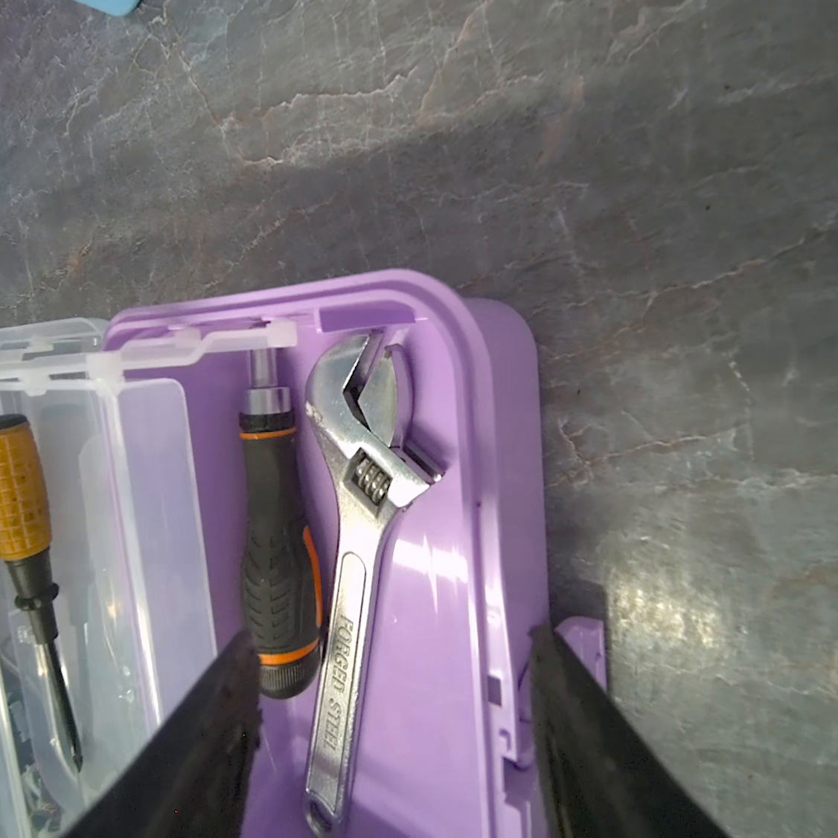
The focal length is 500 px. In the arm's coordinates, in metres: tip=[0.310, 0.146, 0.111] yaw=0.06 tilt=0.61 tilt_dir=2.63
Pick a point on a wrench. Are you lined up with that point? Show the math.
Wrench: at (353, 502)
Going straight down, the gripper lands at: (486, 551)
Error right in the image ≈ -0.066 m
Error up in the image ≈ -0.009 m, ignoring height (the point only appears above the landing spot because of the viewpoint)
Image right, in the arm's axes = (cos(yaw), sin(yaw)) = (cos(0.06), sin(0.06)) = (0.998, 0.060)
Image up, in the arm's axes = (-sin(yaw), cos(yaw)) = (-0.060, 0.998)
Move = error right × image right + error up × image up = -0.066 × (0.998, 0.060) + (-0.009) × (-0.060, 0.998) = (-0.065, -0.013) m
New position = tip + move = (0.310, 0.146) + (-0.065, -0.013) = (0.245, 0.133) m
Distance to move = √((-0.065)² + (-0.013)²) = 0.066 m
Lined up (within 0.02 m)? 0.066 ≥ 0.02, so no
